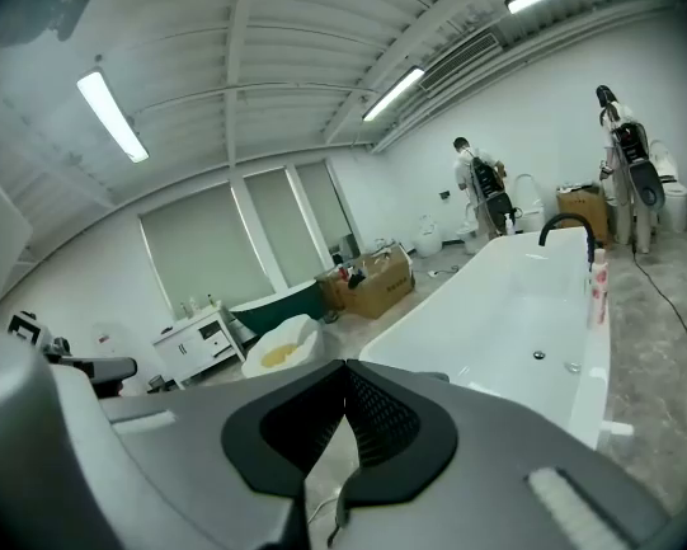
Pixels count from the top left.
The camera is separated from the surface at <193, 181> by 2.3 m.
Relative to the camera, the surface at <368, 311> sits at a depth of 2.1 m.
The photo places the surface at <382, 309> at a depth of 2.1 m.
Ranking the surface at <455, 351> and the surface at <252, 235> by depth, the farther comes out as the surface at <252, 235>.
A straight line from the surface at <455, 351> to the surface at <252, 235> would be 2.9 m long.
